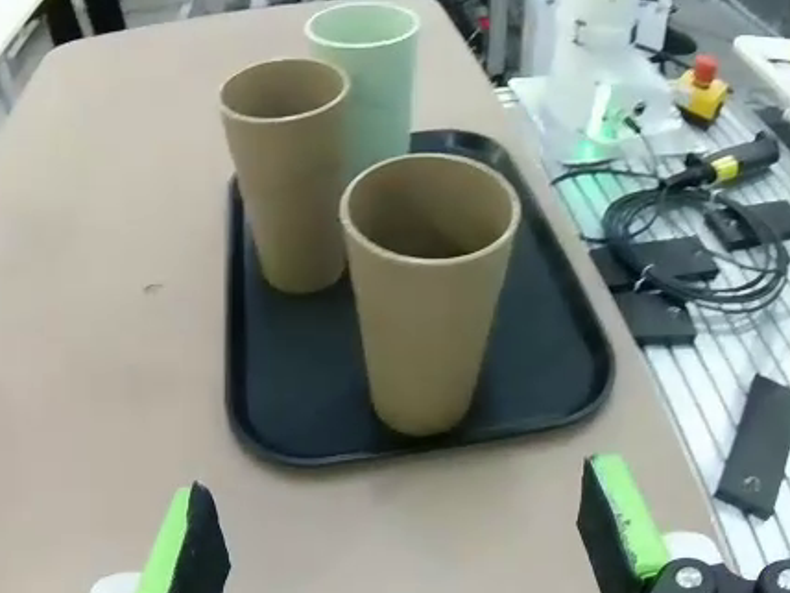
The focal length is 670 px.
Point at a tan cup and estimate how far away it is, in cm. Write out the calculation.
Pixel: (427, 220)
Edges: (357, 306), (502, 280)
Apparent size = √((502 − 357)² + (306 − 280)²) = 147 px
Actual size ≈ 7.5 cm
Depth = focal length × actual size / apparent size = 670 × 7.5 / 147 = 34.2 cm
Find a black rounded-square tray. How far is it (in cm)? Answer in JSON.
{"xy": [296, 387], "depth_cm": 44.8}
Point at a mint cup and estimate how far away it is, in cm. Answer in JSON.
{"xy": [375, 61], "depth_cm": 46.1}
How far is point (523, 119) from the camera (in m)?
0.931
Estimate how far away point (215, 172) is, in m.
0.629
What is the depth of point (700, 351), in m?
0.633
